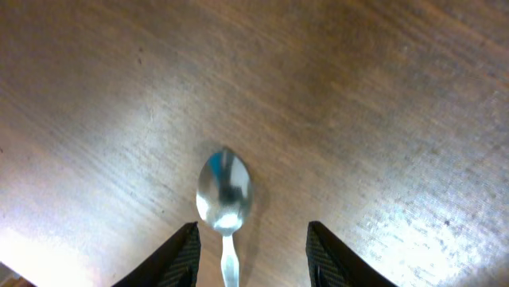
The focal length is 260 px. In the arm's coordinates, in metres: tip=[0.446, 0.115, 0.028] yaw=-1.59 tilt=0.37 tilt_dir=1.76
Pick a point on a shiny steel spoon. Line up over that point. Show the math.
Shiny steel spoon: at (225, 190)
Spot straight below the gripper: (279, 181)
Gap right in the image: about -0.025 m
Gap up in the image: about -0.005 m
Image right, in the arm's axes = (cos(yaw), sin(yaw)) = (cos(-1.59), sin(-1.59)) = (-0.019, -1.000)
Image up, in the arm's axes = (-sin(yaw), cos(yaw)) = (1.000, -0.019)
Move = gap right * image right + gap up * image up = -0.025 * (-0.019, -1.000) + (-0.005) * (1.000, -0.019) = (-0.005, 0.025) m
New position = tip + move = (0.446, 0.115) + (-0.005, 0.025) = (0.441, 0.140) m
Distance to move = sqrt((-0.005)^2 + 0.025^2) = 0.025 m
Lined up already (within 0.02 m)? 0.025 >= 0.02, so no
